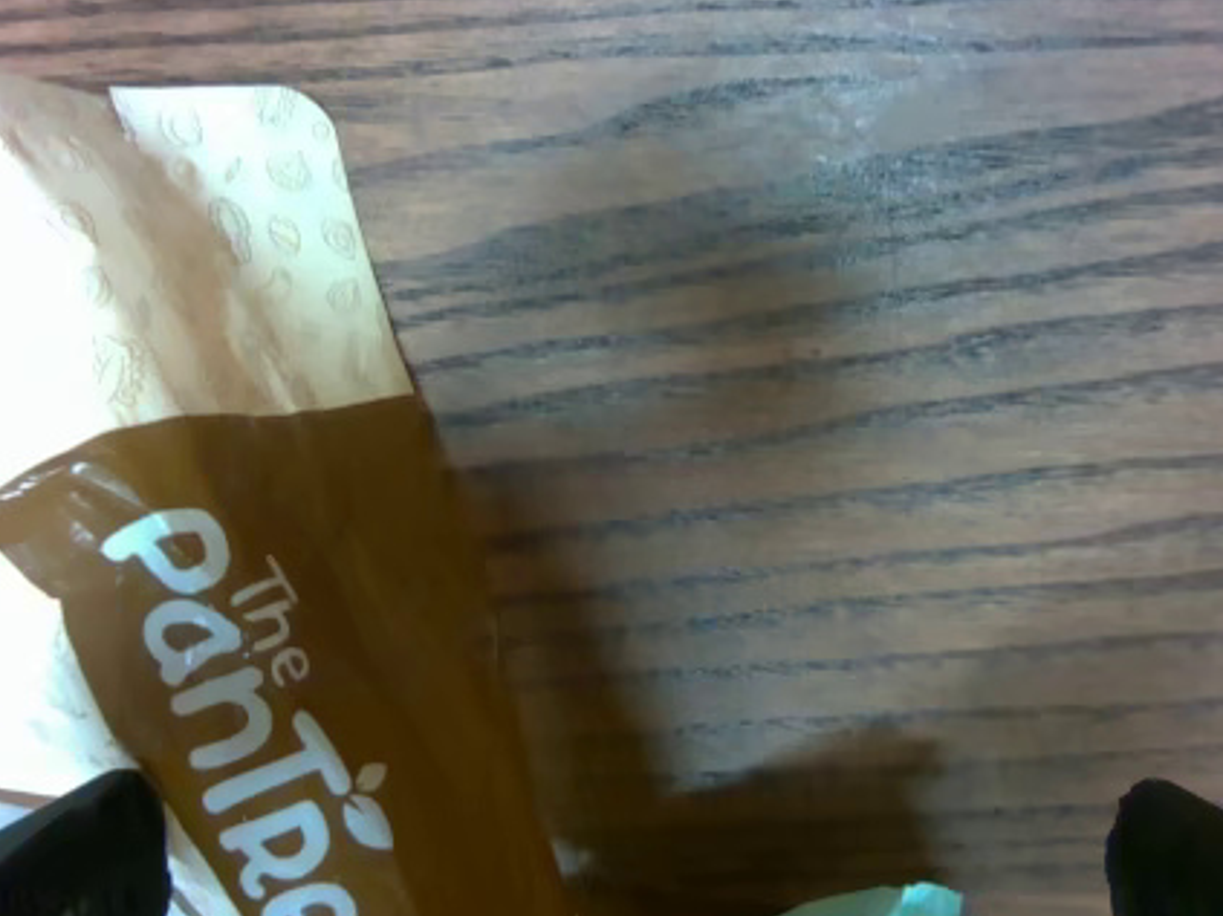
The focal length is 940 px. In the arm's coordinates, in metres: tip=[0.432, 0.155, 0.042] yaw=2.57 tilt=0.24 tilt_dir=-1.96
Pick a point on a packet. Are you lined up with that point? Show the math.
Packet: at (114, 553)
Spot straight below the gripper: (676, 651)
Gap right in the image ≈ -0.053 m
Gap up in the image ≈ 0.028 m
Image right, in the arm's axes = (cos(yaw), sin(yaw)) = (cos(2.57), sin(2.57)) = (-0.841, 0.541)
Image up, in the arm's axes = (-sin(yaw), cos(yaw)) = (-0.541, -0.841)
Move = gap right * image right + gap up * image up = -0.053 * (-0.841, 0.541) + 0.028 * (-0.541, -0.841) = (0.029, -0.052) m
Goal = tip + move = (0.432, 0.155) + (0.029, -0.052) = (0.461, 0.103) m
Distance to move = sqrt(0.029^2 + (-0.052)^2) = 0.060 m
Lined up (within 0.02 m)? 0.060 >= 0.02, so no
